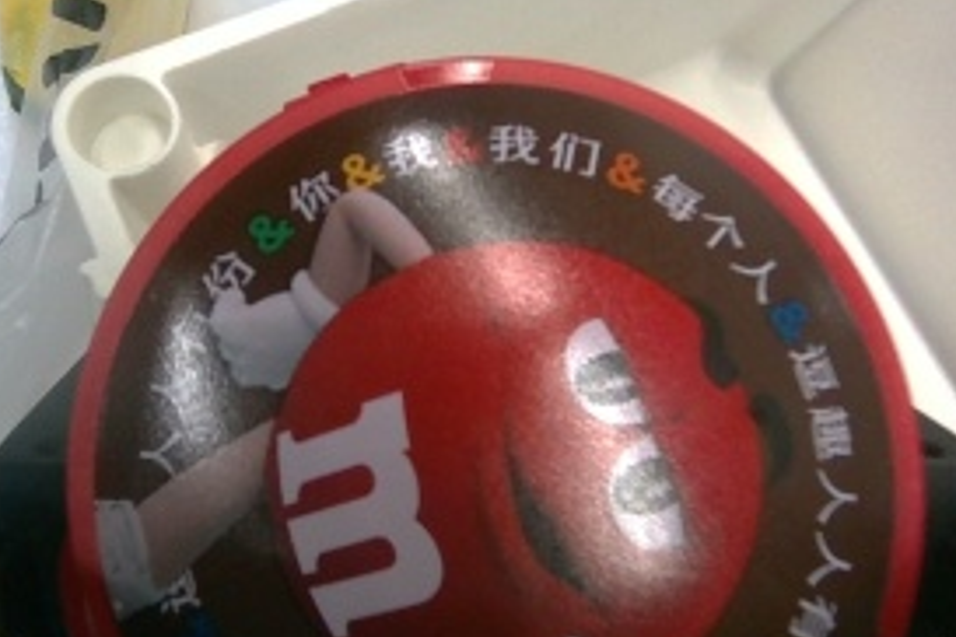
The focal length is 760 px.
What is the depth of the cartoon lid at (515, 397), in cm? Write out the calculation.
Physical size ≈ 5.9 cm
Edge pixels: (82, 397), (905, 397)
Apparent size = 905 - 82 = 823 px
Distance = focal length × physical size / apparent size = 760 × 5.9 / 823 = 5.4 cm
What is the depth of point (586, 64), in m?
0.18
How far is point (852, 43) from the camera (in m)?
0.19
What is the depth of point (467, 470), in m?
0.05
